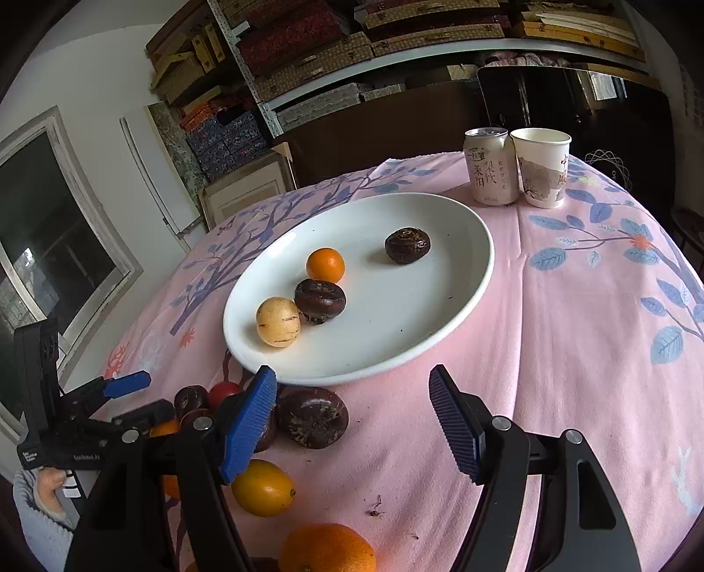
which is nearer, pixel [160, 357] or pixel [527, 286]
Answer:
Pixel [527, 286].
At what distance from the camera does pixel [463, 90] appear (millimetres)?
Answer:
About 728 mm.
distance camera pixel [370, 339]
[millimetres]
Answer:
About 200 mm.
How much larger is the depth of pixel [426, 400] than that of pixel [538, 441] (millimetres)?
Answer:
About 91 mm.
